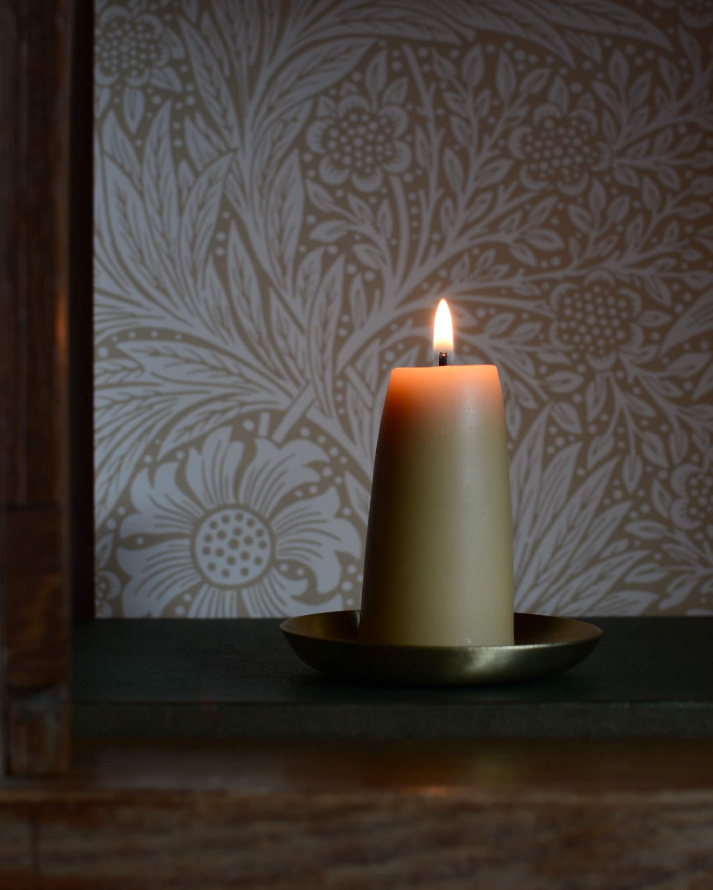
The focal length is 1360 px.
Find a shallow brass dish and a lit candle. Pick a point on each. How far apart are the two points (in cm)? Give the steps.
Shallow brass dish: pixel (440, 660), depth ~ 56.6 cm
Lit candle: pixel (439, 508), depth ~ 60.6 cm
Difference across the image ~ 6.2 cm
Depth difference = 60.6 - 56.6 = 4.0 cm
Distance = sqrt(difference across the image**2 + depth difference**2) = sqrt(6.2**2 + 4.0**2) = 7.4 cm
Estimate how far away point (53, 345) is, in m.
0.489
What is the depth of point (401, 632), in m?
0.600
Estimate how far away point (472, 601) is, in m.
0.600
